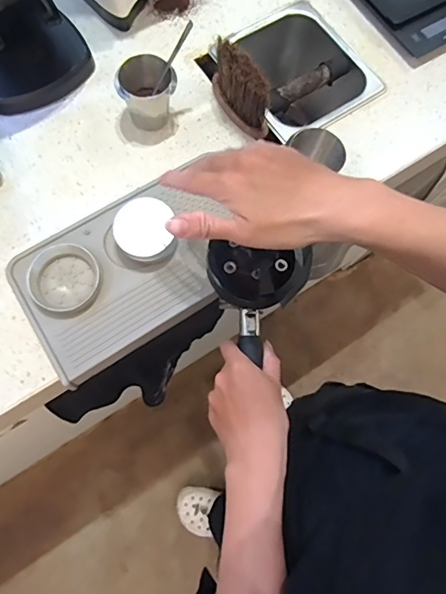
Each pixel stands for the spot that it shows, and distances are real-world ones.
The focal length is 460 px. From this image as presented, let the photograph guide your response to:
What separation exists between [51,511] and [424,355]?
1.045 m

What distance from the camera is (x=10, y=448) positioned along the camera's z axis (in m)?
1.127

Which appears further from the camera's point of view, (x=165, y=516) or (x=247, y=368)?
(x=165, y=516)

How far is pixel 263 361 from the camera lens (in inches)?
17.57

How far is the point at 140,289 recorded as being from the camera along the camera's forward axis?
47.8cm

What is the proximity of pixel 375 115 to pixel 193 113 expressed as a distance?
21.9cm

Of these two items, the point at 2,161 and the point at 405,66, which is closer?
the point at 2,161

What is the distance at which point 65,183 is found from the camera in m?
0.496

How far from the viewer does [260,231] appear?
0.983ft

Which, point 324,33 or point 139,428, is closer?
point 324,33

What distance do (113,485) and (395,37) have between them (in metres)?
1.140

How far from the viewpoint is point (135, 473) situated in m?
1.218

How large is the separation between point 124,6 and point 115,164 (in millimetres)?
197

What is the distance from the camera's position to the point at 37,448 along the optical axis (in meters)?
1.164

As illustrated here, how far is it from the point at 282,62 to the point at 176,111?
20.7 centimetres

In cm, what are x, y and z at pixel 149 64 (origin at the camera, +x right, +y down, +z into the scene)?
(-7.8, -24.8, 46.7)

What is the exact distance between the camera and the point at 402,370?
1.330 meters

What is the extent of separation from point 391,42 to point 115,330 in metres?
0.495

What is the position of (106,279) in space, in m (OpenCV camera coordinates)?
(-0.121, -0.019, 0.475)

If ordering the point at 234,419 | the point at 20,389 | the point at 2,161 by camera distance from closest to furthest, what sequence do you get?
1. the point at 234,419
2. the point at 20,389
3. the point at 2,161

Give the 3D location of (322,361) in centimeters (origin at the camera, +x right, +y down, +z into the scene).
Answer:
(26.8, 17.0, 128.5)

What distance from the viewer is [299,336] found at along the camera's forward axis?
4.192ft

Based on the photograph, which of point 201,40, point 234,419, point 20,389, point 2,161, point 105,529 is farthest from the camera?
point 105,529
